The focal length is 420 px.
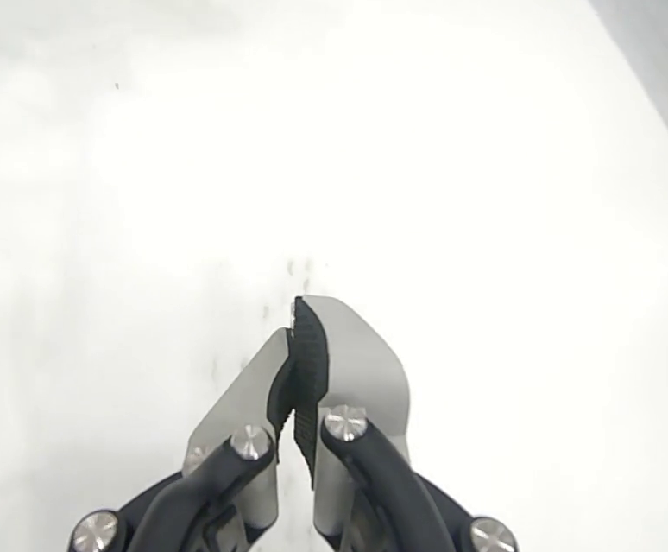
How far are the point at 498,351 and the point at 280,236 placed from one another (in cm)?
13.3

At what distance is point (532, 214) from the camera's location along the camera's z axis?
28.4 cm

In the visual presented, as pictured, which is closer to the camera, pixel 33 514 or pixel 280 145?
pixel 33 514

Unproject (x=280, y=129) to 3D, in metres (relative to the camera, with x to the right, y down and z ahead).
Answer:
(-0.030, -0.086, 0.249)

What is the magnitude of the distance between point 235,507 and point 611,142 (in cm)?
38.0

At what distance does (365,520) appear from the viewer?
0.237ft

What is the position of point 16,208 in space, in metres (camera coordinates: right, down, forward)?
(-0.152, -0.035, 0.184)

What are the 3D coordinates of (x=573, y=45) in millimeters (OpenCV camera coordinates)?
(199, -190, 379)

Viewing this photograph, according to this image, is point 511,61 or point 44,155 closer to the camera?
point 44,155

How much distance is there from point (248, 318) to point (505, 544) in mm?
147

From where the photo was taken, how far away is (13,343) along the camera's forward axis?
6.34 inches

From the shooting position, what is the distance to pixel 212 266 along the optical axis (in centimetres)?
20.2

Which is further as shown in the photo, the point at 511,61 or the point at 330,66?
the point at 511,61

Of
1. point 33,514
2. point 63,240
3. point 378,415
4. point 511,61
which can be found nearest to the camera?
point 378,415

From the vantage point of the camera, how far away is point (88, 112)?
21.6 cm

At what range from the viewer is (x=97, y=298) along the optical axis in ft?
0.587

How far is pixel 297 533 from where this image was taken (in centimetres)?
16.5

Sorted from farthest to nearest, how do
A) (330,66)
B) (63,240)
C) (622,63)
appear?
(622,63) > (330,66) > (63,240)

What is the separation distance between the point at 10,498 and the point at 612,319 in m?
0.335

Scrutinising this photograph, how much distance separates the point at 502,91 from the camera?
0.325 m

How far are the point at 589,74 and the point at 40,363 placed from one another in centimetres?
43.9

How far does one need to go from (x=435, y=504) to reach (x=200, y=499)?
41mm

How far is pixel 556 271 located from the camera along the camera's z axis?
272 millimetres
